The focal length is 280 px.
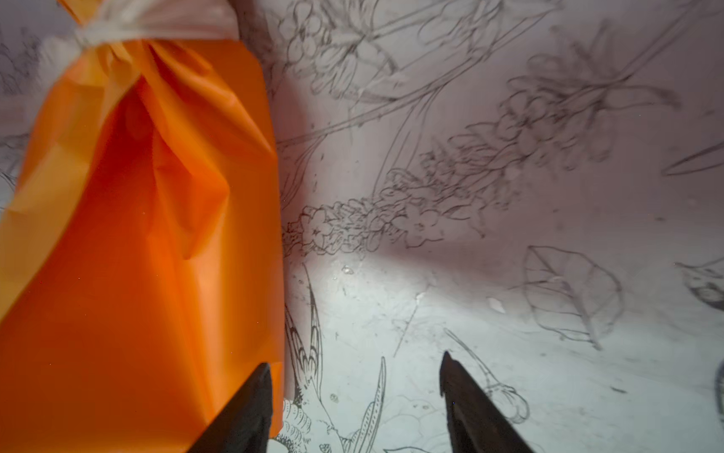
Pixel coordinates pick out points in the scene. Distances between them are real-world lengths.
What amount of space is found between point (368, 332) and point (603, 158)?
0.124m

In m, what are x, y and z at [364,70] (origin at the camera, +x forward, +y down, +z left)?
(0.121, -0.063, -0.001)

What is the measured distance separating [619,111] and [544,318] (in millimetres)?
81

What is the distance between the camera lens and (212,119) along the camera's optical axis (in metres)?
0.100

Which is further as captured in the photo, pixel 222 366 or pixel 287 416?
pixel 287 416

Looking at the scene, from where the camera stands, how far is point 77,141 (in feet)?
0.292

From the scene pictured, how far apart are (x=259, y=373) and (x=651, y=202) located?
0.486 ft

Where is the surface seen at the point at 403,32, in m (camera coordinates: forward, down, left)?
(0.113, -0.074, -0.017)

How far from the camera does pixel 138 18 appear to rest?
0.085 meters

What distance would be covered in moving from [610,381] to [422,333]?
80 mm

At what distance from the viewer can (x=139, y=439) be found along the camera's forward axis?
0.386 feet

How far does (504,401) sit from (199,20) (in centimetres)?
19.5

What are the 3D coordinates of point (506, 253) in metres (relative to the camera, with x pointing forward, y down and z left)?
(0.124, 0.011, -0.062)

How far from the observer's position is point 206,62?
0.094m

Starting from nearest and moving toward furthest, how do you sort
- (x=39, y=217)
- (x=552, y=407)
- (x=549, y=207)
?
(x=39, y=217)
(x=549, y=207)
(x=552, y=407)

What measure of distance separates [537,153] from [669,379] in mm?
102

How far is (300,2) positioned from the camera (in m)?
0.120

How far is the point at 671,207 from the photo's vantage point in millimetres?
106

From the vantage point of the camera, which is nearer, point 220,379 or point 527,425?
point 220,379

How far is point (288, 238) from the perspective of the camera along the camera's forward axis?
15.1 cm

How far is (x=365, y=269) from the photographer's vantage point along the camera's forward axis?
14.4cm

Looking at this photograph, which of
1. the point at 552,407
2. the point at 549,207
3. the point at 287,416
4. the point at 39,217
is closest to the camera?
the point at 39,217
